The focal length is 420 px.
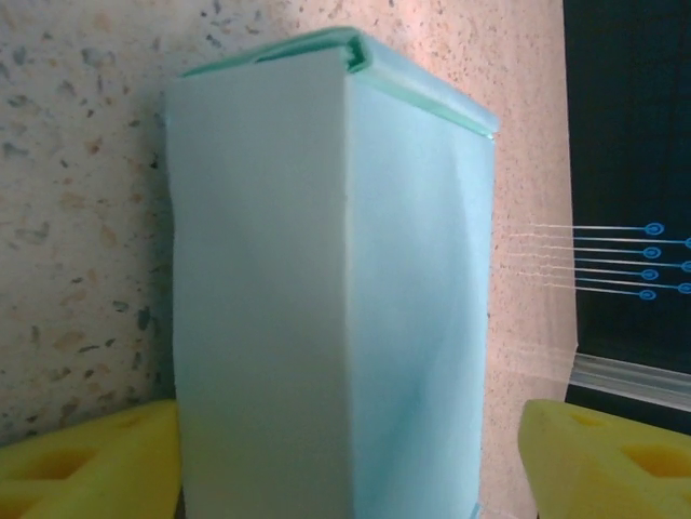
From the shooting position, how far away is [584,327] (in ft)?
2.111

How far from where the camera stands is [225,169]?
7.6 centimetres

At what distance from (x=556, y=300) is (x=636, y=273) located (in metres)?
0.137

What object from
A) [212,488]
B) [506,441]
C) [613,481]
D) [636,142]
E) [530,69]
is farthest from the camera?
[636,142]

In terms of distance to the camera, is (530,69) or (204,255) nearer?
(204,255)

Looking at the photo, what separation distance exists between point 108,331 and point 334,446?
5.2 cm

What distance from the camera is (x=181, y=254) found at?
8.3 cm

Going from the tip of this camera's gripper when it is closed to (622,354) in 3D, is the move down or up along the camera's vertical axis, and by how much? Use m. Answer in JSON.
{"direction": "down", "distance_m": 0.104}

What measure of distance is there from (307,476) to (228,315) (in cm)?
3.3

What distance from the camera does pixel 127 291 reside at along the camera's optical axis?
8.9 cm

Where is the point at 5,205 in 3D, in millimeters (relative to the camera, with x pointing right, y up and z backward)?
(-58, 10, -71)

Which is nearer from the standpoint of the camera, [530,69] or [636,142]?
[530,69]

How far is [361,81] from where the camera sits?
0.067 m

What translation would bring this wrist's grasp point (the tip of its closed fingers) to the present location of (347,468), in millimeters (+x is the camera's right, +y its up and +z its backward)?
(-1, -2, 18)

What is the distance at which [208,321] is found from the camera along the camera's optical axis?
8.2cm

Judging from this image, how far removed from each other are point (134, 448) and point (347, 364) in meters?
0.040

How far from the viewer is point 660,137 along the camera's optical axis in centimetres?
42.0

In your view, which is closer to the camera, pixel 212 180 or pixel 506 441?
pixel 212 180

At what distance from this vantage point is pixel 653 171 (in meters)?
0.444

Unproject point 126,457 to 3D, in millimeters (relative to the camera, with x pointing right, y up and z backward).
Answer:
(-37, -33, -70)

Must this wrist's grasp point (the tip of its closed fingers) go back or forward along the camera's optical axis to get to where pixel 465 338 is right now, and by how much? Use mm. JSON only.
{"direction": "forward", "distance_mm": 35}

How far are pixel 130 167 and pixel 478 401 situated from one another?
12.7cm

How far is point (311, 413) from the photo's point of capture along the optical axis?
7.6 centimetres

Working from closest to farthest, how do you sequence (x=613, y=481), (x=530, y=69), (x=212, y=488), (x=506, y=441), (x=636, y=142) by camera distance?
1. (x=613, y=481)
2. (x=212, y=488)
3. (x=530, y=69)
4. (x=506, y=441)
5. (x=636, y=142)

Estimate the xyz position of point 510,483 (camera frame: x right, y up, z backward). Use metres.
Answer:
(0.152, -0.205, -0.392)

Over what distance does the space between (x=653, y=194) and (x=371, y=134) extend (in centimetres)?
51.4

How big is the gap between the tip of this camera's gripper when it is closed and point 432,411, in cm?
2.6
